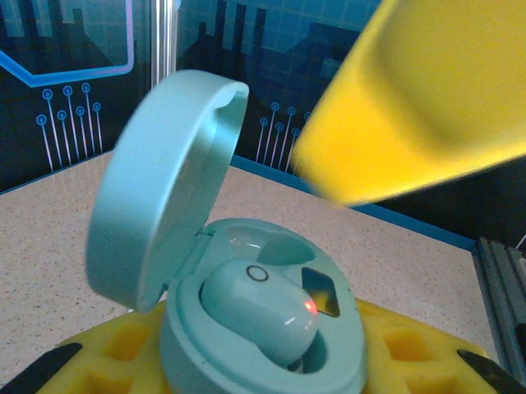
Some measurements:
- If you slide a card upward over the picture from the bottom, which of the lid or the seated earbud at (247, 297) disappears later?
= the lid
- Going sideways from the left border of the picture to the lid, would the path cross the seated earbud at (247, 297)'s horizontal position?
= no
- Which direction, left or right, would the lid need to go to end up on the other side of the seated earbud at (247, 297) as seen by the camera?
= right
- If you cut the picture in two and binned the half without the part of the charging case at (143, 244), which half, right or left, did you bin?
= right
